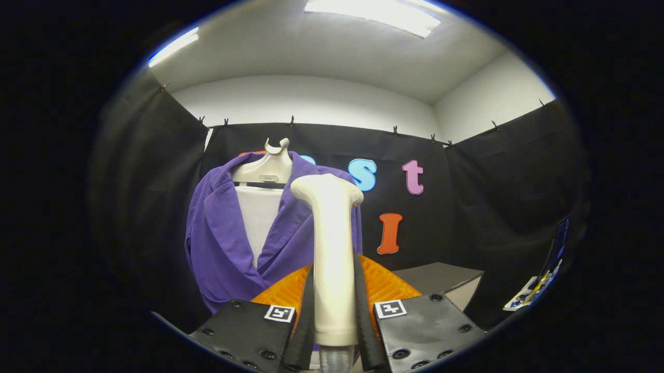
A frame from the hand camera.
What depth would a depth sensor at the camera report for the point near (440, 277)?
0.519 m
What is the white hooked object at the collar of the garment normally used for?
Hanging up clothes
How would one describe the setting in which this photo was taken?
It is an indoor space with black fabric hung along the walls and a lit ceiling above.
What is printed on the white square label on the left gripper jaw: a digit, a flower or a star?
Digit
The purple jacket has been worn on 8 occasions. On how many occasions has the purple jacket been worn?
8 occasions
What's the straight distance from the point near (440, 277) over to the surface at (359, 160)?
0.952 m
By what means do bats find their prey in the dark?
Many bats use echolocation, emitting sounds and listening for the returning echoes.
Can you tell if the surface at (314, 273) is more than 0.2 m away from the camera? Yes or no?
no
